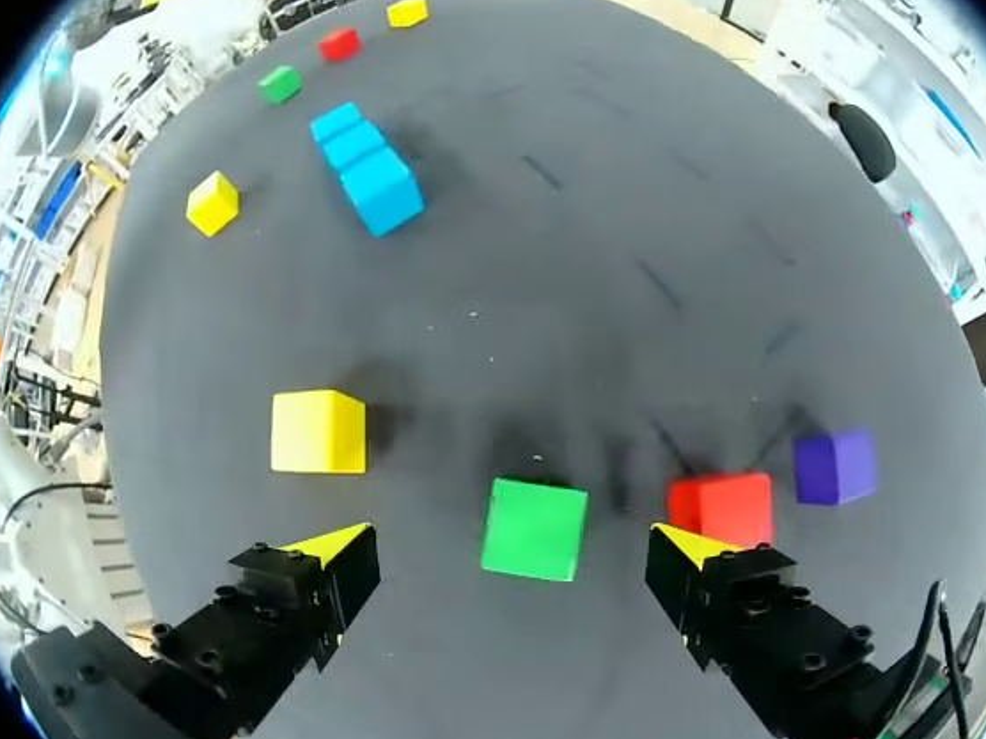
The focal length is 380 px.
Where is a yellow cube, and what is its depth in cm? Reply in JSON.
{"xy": [320, 424], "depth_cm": 12.1}
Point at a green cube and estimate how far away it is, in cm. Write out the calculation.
Pixel: (536, 521)
Edges: (488, 523), (581, 538)
Apparent size = √((581 - 488)² + (538 - 523)²) = 94 px
Physical size ≈ 3.0 cm
Distance = focal length · physical size / apparent size = 380 · 3.0 / 94 = 12.1 cm
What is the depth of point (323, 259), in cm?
17.1
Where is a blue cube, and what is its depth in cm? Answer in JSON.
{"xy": [382, 188], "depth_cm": 14.5}
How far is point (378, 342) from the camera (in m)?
0.159
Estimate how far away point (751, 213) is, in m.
0.171
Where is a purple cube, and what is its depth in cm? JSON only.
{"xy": [836, 465], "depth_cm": 11.3}
